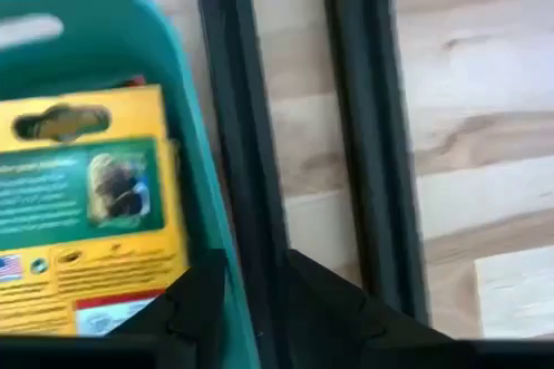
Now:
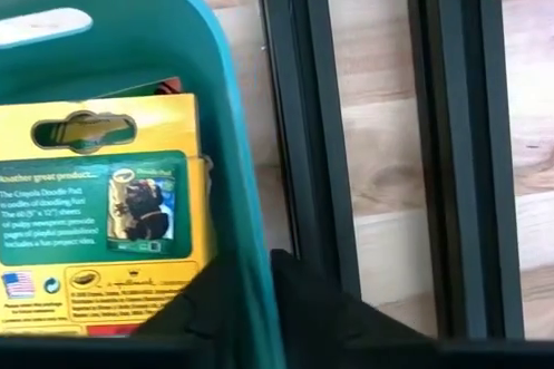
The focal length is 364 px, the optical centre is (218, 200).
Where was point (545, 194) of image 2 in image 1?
[444, 174]
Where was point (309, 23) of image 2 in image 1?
[240, 30]
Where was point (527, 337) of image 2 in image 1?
[436, 297]
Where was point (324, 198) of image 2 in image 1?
[259, 182]
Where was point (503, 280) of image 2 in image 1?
[409, 246]
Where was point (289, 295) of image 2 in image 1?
on the gripper
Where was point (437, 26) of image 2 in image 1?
[345, 32]
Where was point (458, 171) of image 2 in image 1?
[368, 154]
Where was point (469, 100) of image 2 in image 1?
[374, 95]
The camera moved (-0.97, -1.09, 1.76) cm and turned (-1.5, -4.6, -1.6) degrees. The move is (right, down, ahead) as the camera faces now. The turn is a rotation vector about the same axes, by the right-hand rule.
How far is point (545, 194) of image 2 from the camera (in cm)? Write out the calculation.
Match in image 1: (444, 174)
Lens distortion: small
Without the rotation = (444, 174) rotated by (1.5, 4.6, 1.6) degrees = (488, 170)
Shift in x = 488 − 545 = -57 px
Pixels from centre = 488 − 218 = 270 px
Depth = (focal length × move right − pixels from centre × move ahead) ÷ shift = (364 × (-0.97) − 270 × 1.76) ÷ (-57) = (-353.08 − 475.2) ÷ (-57) = -828.28 ÷ (-57) = 14.5 cm
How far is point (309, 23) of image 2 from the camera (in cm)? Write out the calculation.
Match in image 1: (240, 30)
Lens distortion: small
Without the rotation = (240, 30) rotated by (1.5, 4.6, 1.6) degrees = (275, 18)
Shift in x = 275 − 309 = -34 px
Pixels from centre = 275 − 218 = 57 px
Depth = (focal length × move right − pixels from centre × move ahead) ÷ shift = (364 × (-0.97) − 57 × 1.76) ÷ (-34) = (-353.08 − 100.32) ÷ (-34) = -453.4 ÷ (-34) = 13.3 cm
